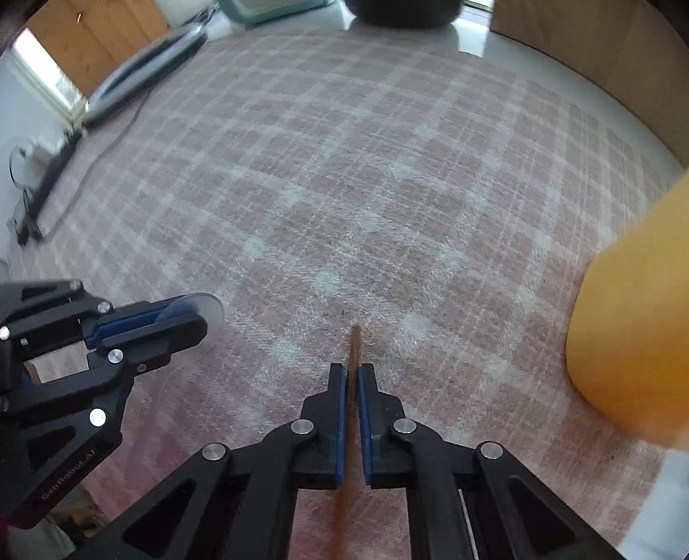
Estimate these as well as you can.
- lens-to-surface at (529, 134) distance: 16 centimetres
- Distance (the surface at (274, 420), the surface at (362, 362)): 5 centimetres
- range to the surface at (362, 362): 13 centimetres
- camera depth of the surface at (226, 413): 13 centimetres
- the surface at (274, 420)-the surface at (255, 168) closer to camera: the surface at (274, 420)
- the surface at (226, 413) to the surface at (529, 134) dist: 27 centimetres
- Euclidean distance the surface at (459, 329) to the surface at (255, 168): 16 centimetres
